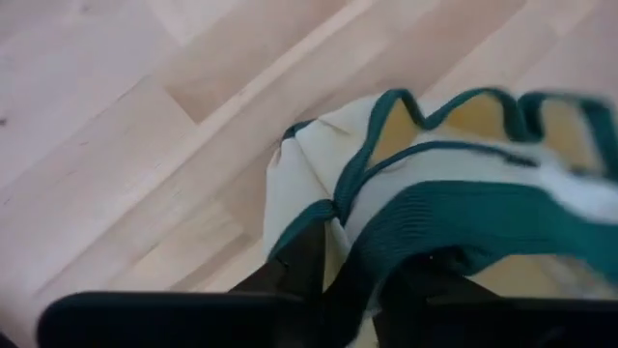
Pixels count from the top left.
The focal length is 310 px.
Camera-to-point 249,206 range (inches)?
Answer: 9.3
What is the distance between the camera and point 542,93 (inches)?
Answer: 10.9
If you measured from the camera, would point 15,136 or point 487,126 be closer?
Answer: point 15,136
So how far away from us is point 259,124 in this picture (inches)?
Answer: 9.3
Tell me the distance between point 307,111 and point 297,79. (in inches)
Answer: 1.0
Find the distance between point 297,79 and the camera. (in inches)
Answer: 9.4
